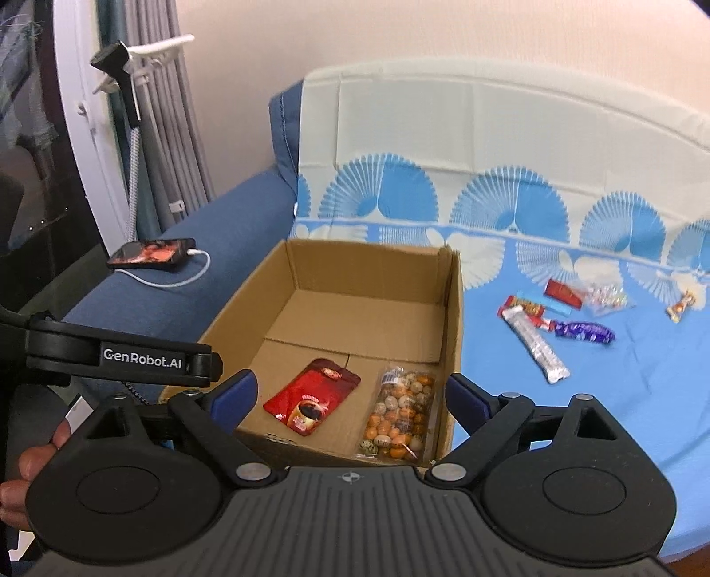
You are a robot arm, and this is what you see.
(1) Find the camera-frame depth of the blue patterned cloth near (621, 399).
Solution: roughly 0.349 metres
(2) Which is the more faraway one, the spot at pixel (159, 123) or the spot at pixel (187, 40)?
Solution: the spot at pixel (159, 123)
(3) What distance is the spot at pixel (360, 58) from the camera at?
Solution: roughly 0.742 metres
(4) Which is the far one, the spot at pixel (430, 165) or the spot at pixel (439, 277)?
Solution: the spot at pixel (430, 165)
